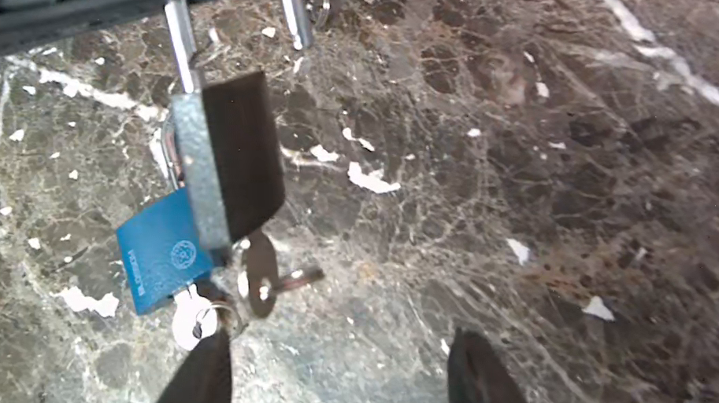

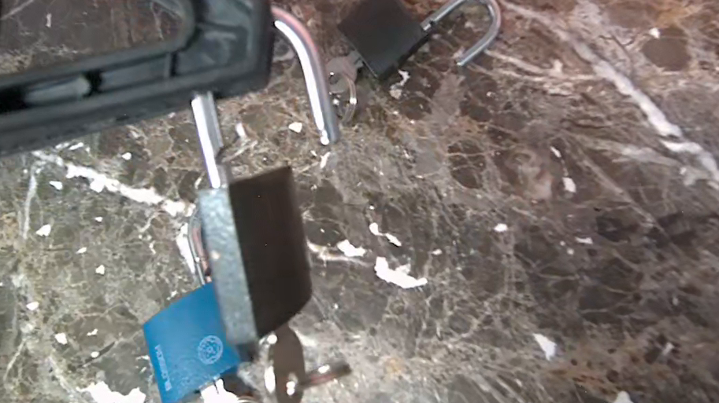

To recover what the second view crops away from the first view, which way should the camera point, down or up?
down

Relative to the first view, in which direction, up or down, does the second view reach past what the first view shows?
up

